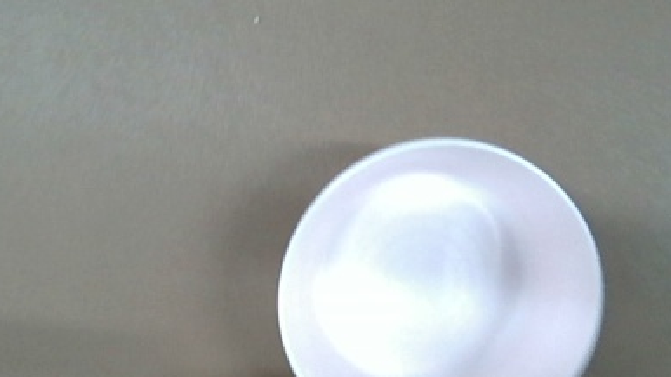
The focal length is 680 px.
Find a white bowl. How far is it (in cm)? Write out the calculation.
Position in the image: (444, 282)
Edges: (279, 298), (602, 298)
Apparent span = 602 - 279 = 323 px
Real span ≈ 12.5 cm
Distance from the camera = focal length * real span / apparent span = 680 * 12.5 / 323 = 26.3 cm
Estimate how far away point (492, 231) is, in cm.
28.3
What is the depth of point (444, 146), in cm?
26.0
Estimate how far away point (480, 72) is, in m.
0.28
